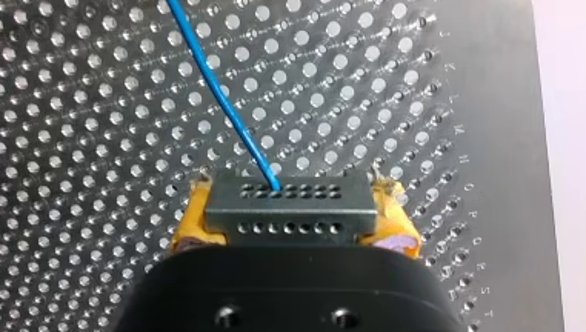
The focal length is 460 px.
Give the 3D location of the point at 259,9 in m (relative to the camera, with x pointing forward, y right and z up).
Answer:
(0.296, -0.021, 0.099)

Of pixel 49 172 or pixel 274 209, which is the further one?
pixel 49 172

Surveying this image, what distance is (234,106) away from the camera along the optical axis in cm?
31.3

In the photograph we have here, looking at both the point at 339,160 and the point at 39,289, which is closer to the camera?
the point at 339,160

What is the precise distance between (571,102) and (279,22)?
20.1 centimetres

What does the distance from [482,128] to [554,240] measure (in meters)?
0.103

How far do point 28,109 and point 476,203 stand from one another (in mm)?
326

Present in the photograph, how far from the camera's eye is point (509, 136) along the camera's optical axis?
12.12 inches

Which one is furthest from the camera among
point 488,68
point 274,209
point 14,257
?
point 14,257

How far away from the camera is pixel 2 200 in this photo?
36.4 centimetres

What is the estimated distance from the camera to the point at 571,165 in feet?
1.063

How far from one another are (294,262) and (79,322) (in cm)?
37.1

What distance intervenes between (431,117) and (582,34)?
10.8cm

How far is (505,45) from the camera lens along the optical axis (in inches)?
11.54

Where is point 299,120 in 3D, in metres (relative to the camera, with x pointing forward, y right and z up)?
(0.309, 0.004, 0.030)

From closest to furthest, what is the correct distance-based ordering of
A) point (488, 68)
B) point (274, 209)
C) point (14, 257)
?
point (274, 209)
point (488, 68)
point (14, 257)

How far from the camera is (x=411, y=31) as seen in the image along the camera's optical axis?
0.939 feet

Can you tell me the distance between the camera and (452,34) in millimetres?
292

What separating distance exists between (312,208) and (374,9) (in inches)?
8.32

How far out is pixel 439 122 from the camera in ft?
0.994

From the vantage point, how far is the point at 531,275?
34.5cm

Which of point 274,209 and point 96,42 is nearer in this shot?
point 274,209

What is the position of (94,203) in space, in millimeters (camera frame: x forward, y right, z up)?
(350, -150, -29)
